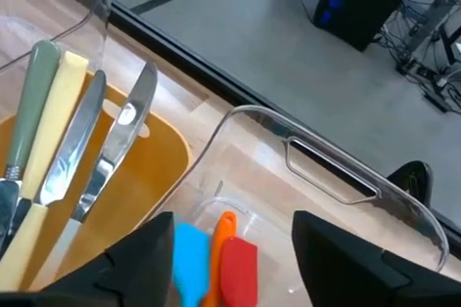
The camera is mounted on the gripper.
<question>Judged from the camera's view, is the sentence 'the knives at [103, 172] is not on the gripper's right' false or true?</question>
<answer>true</answer>
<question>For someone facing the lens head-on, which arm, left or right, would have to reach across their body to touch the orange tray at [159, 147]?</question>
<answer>left</answer>
